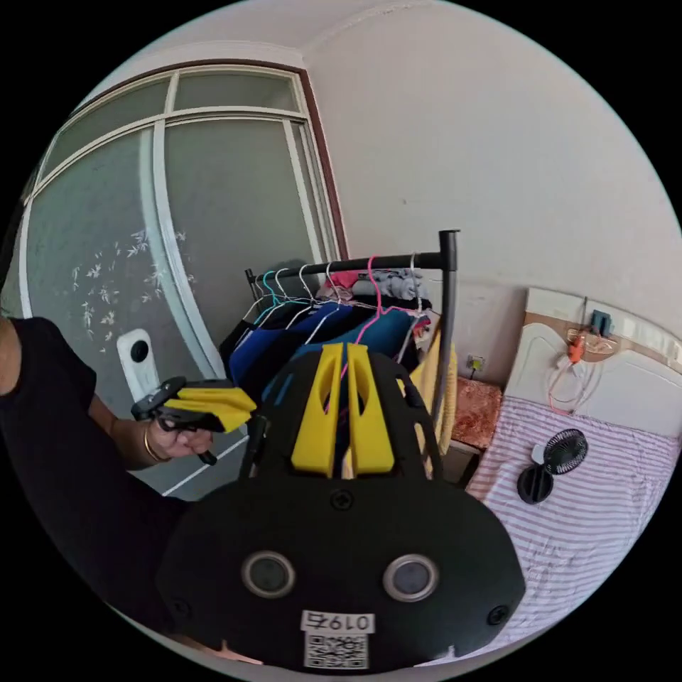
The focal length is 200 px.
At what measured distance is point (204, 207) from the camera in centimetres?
78.3

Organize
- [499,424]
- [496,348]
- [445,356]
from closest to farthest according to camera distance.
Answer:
[445,356]
[499,424]
[496,348]

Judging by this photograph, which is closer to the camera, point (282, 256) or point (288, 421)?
point (288, 421)

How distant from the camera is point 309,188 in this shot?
118.5cm

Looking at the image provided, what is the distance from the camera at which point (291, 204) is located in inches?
45.70

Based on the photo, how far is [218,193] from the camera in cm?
80.5

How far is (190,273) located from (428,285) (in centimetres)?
143.3

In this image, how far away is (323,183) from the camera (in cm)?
117.6

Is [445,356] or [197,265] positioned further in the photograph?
[197,265]

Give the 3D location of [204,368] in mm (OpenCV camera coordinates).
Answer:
(-841, 144, 1032)

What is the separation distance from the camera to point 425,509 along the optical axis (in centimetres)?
4.0

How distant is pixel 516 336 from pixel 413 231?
0.966 meters

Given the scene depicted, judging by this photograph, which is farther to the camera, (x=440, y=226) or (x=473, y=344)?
(x=473, y=344)

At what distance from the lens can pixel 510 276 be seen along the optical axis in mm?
877

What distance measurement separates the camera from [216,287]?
0.985 m

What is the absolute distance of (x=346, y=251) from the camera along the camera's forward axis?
1449mm

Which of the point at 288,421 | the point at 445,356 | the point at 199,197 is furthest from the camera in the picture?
the point at 199,197

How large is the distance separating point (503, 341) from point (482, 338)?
150mm

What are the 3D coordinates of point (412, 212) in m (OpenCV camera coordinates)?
(0.427, -0.815, 1.024)

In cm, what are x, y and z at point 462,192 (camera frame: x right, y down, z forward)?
(65.9, -83.9, 79.0)

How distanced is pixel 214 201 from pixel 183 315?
673mm

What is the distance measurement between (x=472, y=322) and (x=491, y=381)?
0.526m

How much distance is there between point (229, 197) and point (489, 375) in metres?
2.140
